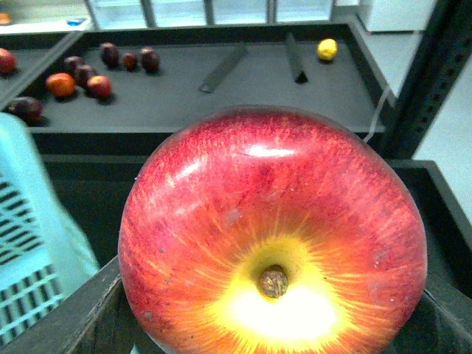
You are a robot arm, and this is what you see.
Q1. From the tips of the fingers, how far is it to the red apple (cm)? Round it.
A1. 4

